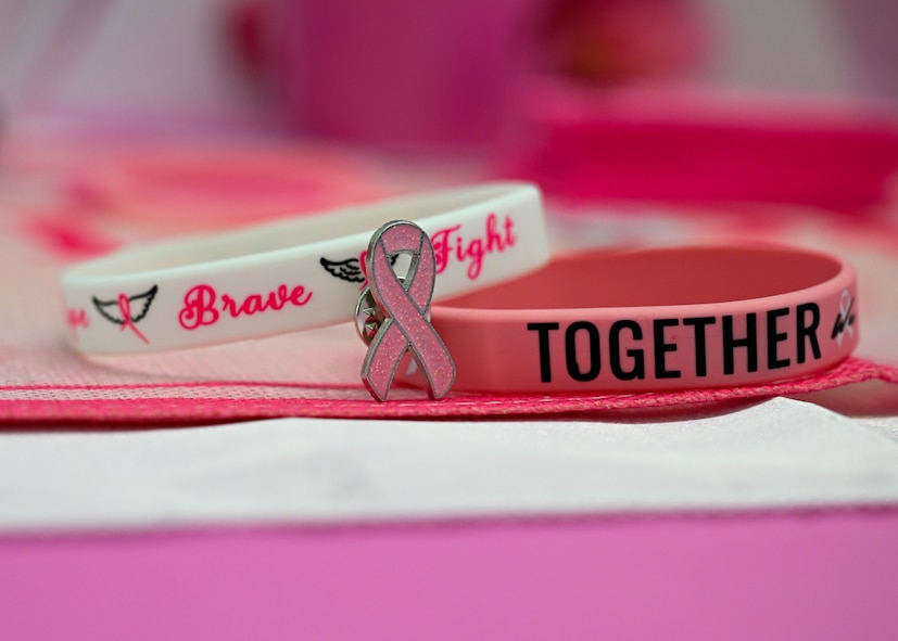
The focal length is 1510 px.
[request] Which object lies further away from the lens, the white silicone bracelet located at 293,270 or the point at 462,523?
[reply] the white silicone bracelet located at 293,270
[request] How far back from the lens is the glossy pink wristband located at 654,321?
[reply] roughly 20.0 cm
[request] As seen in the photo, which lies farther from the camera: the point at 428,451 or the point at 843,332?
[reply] the point at 843,332
